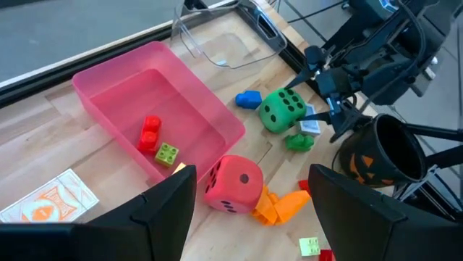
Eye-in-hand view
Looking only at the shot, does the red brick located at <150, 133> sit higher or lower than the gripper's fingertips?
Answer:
The red brick located at <150, 133> is higher in the shot.
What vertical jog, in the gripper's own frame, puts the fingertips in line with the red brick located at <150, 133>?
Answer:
The TCP, moving up or down in the gripper frame to center on the red brick located at <150, 133>, needs to go 8 centimetres down.
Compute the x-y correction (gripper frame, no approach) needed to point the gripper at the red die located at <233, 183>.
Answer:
To line the gripper up with the red die located at <233, 183> in its own frame, it should move 1 centimetre left and 15 centimetres down.
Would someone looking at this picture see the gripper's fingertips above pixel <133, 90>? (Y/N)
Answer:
N.
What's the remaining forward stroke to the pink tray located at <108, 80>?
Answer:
The gripper's remaining advance to be level with the pink tray located at <108, 80> is 34 centimetres.
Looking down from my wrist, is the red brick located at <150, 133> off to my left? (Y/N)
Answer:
Y
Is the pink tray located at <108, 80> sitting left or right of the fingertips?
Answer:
Relative to the gripper, the pink tray located at <108, 80> is on the left.
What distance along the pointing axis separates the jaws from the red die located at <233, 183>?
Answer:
The red die located at <233, 183> lies ahead of the gripper tips, along the gripper axis, by 23 centimetres.
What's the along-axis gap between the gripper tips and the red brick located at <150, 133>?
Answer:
The red brick located at <150, 133> lies ahead of the gripper tips, along the gripper axis, by 28 centimetres.
